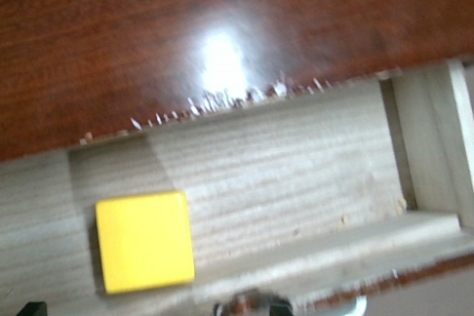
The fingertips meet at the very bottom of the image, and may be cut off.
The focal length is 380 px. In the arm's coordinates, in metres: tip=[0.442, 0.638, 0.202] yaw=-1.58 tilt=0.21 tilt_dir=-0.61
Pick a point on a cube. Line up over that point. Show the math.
Cube: at (144, 241)
Where the gripper would land: (157, 288)
Offset right in the image ≈ -0.006 m
Offset up in the image ≈ 0.028 m
Image right, in the arm's axes = (cos(yaw), sin(yaw)) = (cos(-1.58), sin(-1.58)) = (-0.009, -1.000)
Image up, in the arm's axes = (-sin(yaw), cos(yaw)) = (1.000, -0.009)
Move = offset right × image right + offset up × image up = -0.006 × (-0.009, -1.000) + 0.028 × (1.000, -0.009) = (0.028, 0.006) m
New position = tip + move = (0.442, 0.638) + (0.028, 0.006) = (0.470, 0.644) m
Distance to move = √(0.028² + 0.006²) = 0.029 m
Lined up before moving (within 0.02 m)? 0.029 ≥ 0.02, so no
